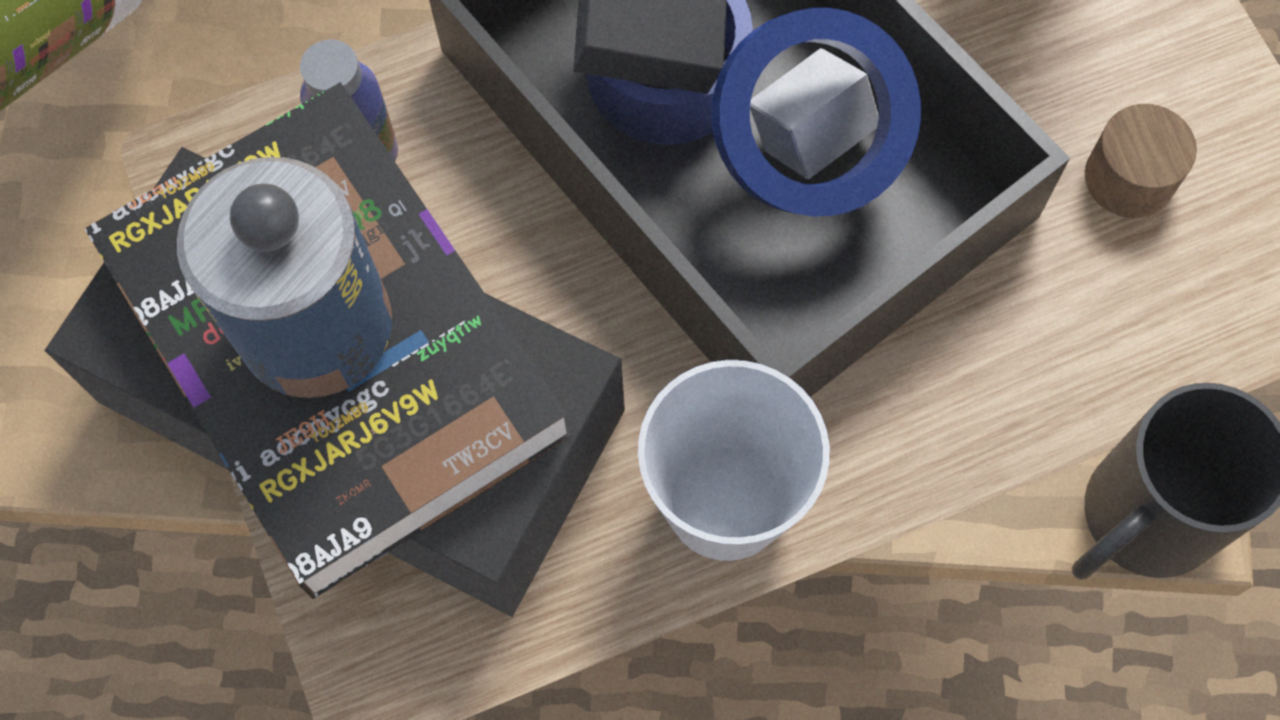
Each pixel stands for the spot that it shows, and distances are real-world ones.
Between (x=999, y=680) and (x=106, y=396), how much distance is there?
882 millimetres

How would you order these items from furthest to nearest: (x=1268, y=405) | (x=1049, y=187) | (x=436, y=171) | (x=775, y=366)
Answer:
1. (x=1268, y=405)
2. (x=436, y=171)
3. (x=1049, y=187)
4. (x=775, y=366)

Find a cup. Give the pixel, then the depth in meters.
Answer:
(733, 457), 0.879 meters

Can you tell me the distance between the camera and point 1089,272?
0.917 metres

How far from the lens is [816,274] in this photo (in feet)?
3.003

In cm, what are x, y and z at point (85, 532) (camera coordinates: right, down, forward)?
(-50.9, 15.8, 150.6)

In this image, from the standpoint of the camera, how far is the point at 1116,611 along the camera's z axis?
147.0cm

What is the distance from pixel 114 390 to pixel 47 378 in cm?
10.3

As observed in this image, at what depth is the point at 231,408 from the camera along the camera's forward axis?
77.0cm

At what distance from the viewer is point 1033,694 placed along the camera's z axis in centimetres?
144.6

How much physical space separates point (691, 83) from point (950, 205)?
165 millimetres

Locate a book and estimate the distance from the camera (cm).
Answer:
(371, 433), 76.5 cm

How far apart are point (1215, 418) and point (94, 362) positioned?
1.835ft

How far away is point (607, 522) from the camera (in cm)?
87.2

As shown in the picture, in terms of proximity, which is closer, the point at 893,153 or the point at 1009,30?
the point at 893,153

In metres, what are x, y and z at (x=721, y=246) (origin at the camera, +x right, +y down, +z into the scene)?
(0.046, -0.064, 0.922)

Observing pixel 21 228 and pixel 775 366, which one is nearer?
pixel 775 366

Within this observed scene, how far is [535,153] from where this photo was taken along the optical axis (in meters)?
0.935

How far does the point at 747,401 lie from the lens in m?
0.830
